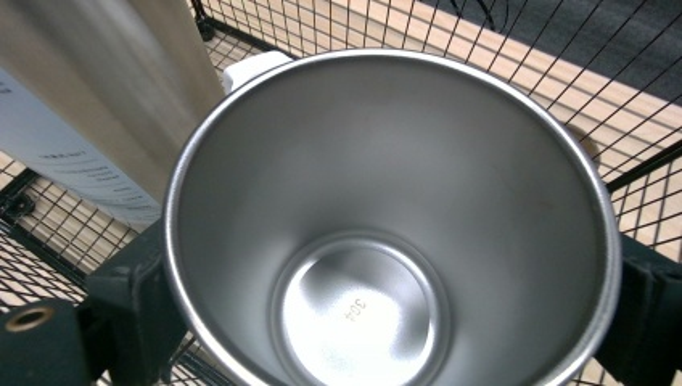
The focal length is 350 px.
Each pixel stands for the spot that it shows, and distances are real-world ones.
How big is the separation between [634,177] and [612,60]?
4.080 feet

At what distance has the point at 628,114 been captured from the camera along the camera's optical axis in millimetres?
270

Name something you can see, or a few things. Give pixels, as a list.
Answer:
- steel cup [386,200]

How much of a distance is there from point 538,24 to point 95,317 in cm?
153.1

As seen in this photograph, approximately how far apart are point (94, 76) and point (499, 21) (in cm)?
142.9

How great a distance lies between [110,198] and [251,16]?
21.8cm

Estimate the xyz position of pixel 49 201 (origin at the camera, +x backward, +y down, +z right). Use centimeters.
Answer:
(-22.4, 0.6, -18.8)

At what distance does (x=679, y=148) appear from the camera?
0.163 meters

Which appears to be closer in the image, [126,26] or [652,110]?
[126,26]

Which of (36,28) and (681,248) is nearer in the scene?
(36,28)

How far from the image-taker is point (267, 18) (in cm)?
30.5

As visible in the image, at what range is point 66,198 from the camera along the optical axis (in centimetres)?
22.4

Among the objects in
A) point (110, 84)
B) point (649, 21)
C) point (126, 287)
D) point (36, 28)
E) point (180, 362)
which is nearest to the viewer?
point (126, 287)

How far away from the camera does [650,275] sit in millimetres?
61

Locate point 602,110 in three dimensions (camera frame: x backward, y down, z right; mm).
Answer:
(-272, -65, 205)

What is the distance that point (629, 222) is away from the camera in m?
0.237

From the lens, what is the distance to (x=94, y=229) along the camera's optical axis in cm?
21.6

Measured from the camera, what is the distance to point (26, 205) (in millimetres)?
220
